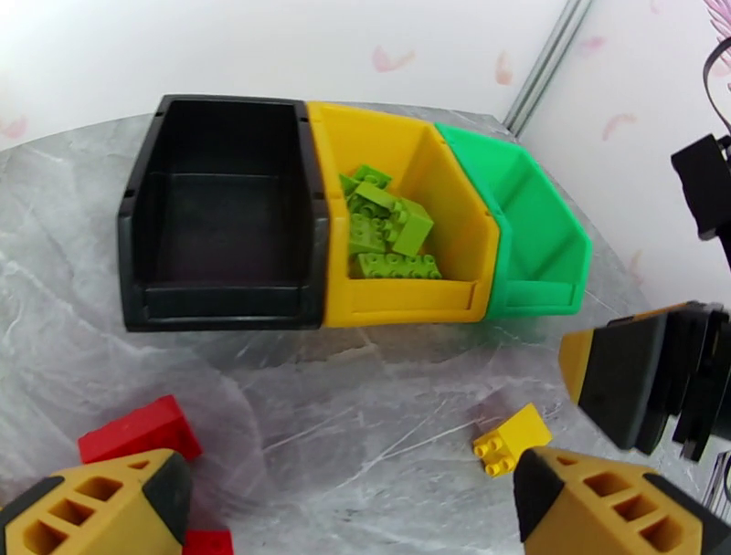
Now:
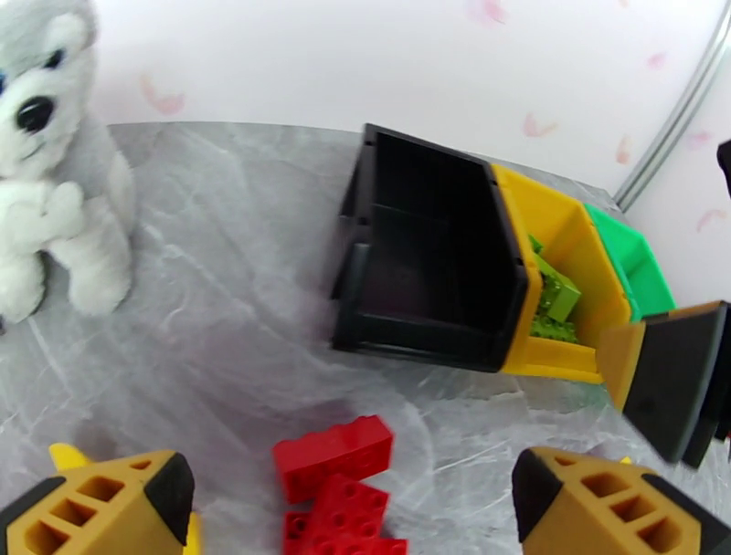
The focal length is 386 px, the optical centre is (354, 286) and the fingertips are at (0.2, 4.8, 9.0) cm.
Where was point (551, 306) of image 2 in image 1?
[396, 240]
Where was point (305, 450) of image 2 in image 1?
[101, 440]
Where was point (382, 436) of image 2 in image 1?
[172, 417]
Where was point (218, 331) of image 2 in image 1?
[45, 335]
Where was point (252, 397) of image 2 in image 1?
[74, 393]
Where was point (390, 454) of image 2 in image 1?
[194, 435]
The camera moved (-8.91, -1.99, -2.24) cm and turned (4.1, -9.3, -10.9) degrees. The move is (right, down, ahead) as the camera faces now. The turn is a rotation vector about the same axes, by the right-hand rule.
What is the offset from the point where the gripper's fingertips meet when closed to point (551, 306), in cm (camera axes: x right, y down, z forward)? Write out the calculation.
Same point in image 1: (396, 240)
Lens distortion: too large to triangulate
Depth by eye ≈ 29.0 cm
Right of the camera ≈ 16.5 cm
Down from the camera ≈ 1.7 cm
From the fingertips = (right, down, depth) − fingertips = (16.5, 1.7, 29.0) − (0.2, 4.8, 9.0) = (16.3, -3.1, 20.0) cm
Between the fingers? no
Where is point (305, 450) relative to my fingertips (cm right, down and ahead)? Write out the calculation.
Same point in image 1: (101, 440)
Lens distortion: too large to triangulate
Depth by eye ≈ 18.4 cm
Right of the camera ≈ -2.5 cm
Down from the camera ≈ 8.5 cm
From the fingertips = (right, down, depth) − fingertips = (-2.5, 8.5, 18.4) − (0.2, 4.8, 9.0) = (-2.7, 3.7, 9.4) cm
Between the fingers? no
